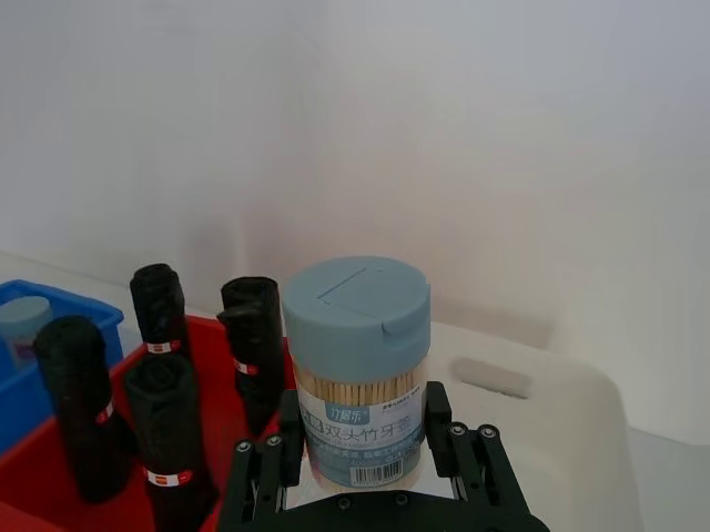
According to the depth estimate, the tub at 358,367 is 11.7 centimetres from the camera.
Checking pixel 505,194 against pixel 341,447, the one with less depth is pixel 341,447.
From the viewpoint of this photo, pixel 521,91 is 36.2 centimetres away.
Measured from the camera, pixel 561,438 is 39.0 centimetres away.
